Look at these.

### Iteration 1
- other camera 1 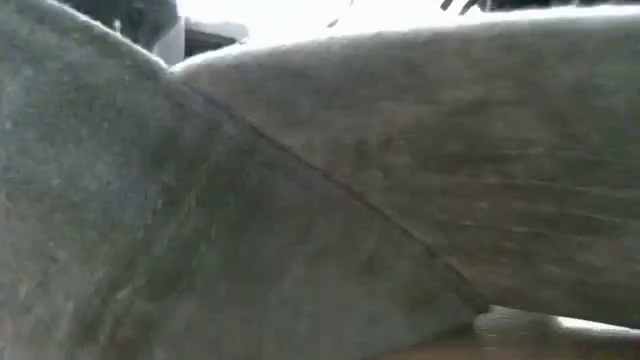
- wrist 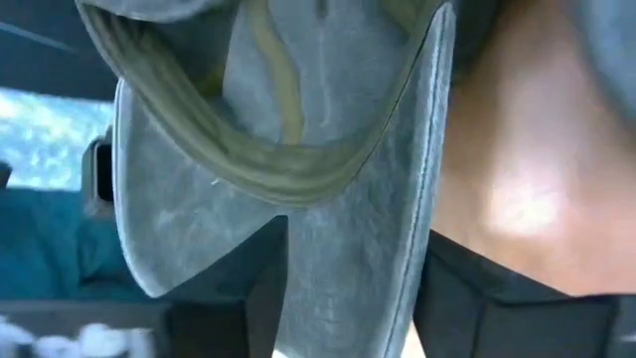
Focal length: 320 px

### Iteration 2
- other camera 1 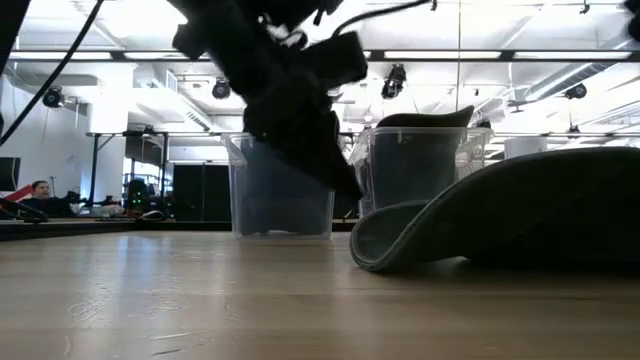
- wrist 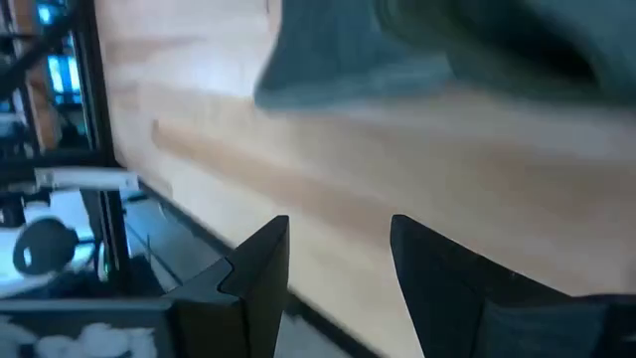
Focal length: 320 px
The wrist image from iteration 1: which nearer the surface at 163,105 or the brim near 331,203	the brim near 331,203
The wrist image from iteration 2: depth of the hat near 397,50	15.1 cm
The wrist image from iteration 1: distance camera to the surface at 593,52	9.3 cm
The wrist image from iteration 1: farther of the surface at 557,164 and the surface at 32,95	the surface at 32,95
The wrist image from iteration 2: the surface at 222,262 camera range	7.2 cm
